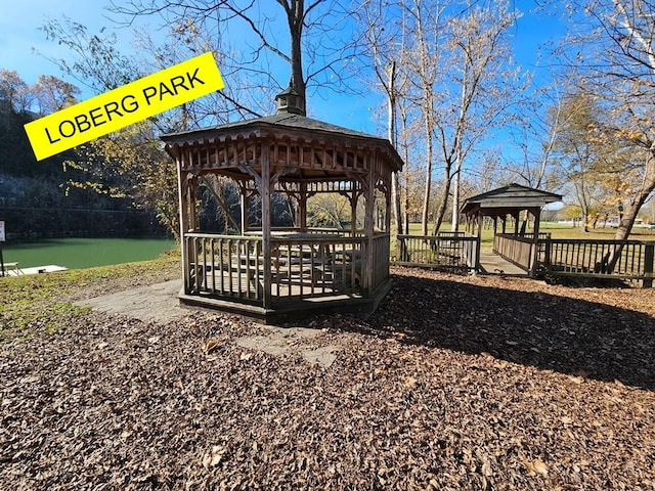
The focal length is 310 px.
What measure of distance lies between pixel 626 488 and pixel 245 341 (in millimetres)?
3762

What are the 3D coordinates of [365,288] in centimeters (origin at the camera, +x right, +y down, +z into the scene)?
(66, 75, 543)

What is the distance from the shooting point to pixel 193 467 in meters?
2.12

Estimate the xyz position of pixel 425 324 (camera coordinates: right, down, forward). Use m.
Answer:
(1.56, 1.27, 5.01)

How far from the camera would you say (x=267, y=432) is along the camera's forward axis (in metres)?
2.48

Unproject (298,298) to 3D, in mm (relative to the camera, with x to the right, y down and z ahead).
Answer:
(-481, 869, 5172)

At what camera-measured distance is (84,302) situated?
596 centimetres

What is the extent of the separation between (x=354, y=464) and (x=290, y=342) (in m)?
2.16

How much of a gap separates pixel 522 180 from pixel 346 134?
2584 cm

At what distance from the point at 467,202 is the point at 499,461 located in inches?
426

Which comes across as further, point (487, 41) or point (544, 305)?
point (487, 41)

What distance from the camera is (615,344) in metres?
4.56

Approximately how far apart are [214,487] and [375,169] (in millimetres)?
4782

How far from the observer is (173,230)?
16000 millimetres

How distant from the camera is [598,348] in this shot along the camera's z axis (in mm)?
4406

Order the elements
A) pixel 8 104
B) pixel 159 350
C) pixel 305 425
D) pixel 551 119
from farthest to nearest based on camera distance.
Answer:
1. pixel 8 104
2. pixel 551 119
3. pixel 159 350
4. pixel 305 425

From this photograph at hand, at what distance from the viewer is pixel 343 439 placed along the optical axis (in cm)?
241

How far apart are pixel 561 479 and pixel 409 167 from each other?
18125 millimetres

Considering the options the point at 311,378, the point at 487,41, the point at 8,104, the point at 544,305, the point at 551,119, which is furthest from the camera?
the point at 8,104

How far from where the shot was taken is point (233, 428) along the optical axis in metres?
2.53

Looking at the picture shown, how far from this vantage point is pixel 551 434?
2537 millimetres

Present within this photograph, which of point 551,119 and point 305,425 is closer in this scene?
point 305,425

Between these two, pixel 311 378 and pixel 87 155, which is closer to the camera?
pixel 311 378
